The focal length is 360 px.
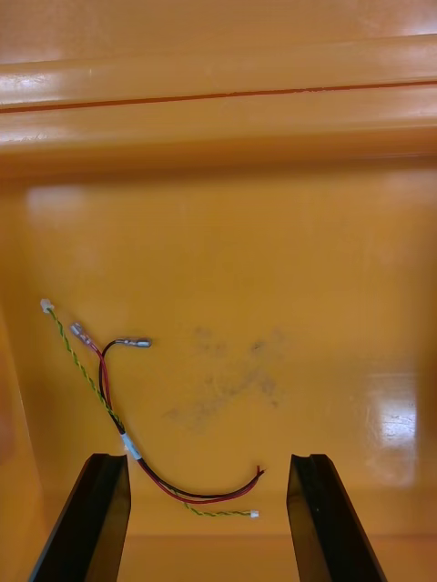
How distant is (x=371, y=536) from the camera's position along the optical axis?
10.36 inches

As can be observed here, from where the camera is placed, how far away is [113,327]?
0.228 metres

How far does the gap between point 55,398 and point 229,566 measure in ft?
0.560

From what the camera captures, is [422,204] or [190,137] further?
[422,204]

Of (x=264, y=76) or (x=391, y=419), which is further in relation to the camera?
(x=391, y=419)

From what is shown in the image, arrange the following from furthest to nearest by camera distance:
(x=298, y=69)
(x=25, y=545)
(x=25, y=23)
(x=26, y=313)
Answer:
1. (x=25, y=545)
2. (x=26, y=313)
3. (x=25, y=23)
4. (x=298, y=69)

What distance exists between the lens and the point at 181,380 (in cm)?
23.6

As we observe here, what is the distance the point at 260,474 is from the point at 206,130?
0.226m

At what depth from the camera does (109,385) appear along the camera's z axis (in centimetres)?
23.8

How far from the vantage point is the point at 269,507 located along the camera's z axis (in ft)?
0.852

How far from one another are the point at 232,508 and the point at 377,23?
1.032 feet

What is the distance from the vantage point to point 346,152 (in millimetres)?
176

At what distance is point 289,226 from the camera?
0.209m

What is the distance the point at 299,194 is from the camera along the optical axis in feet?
0.672

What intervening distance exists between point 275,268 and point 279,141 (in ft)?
0.286

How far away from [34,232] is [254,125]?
0.148 meters

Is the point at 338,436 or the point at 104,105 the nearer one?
the point at 104,105

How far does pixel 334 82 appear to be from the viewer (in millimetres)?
131

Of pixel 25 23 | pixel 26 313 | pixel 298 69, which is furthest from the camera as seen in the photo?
pixel 26 313

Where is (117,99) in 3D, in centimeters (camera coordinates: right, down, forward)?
(-3.5, -7.3, 13.6)

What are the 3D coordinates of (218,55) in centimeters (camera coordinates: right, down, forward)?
(0.3, -8.7, 13.1)

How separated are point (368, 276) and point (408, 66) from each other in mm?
116

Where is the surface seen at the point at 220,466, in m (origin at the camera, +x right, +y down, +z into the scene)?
(0.007, 0.124, 0.252)
